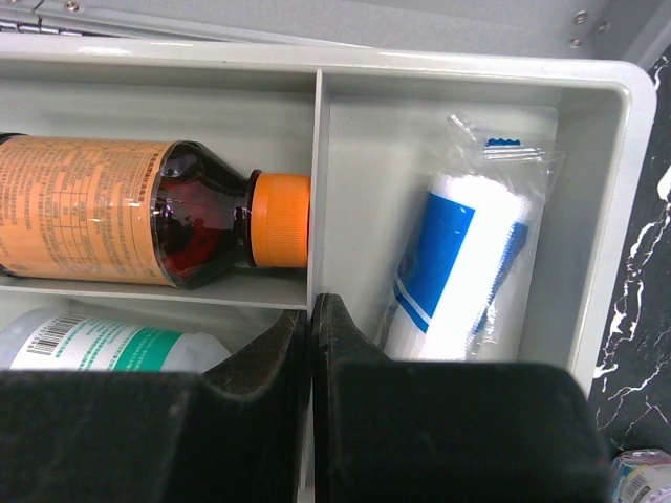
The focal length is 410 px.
1. Does the point at [224, 253] or the shallow grey divided tray near [366, 189] sit farther from the camera?
A) the point at [224, 253]
B) the shallow grey divided tray near [366, 189]
B)
2. Tell me which of the point at [534, 160] and the point at [514, 477] sits nearer to the lens.
A) the point at [534, 160]
B) the point at [514, 477]
B)
3. Please report the distance between the lens and the point at [172, 286].
A) 12.1 cm
B) 23.7 cm
A)
4. How far is the point at [539, 62] from me, looking through this camera?
A) 36.8 cm
B) 24.3 cm
C) 16.0 cm
D) 10.6 cm
D)
5. Which has more distance from the camera: the point at [263, 366] or the point at [426, 233]?
A) the point at [426, 233]
B) the point at [263, 366]
A)
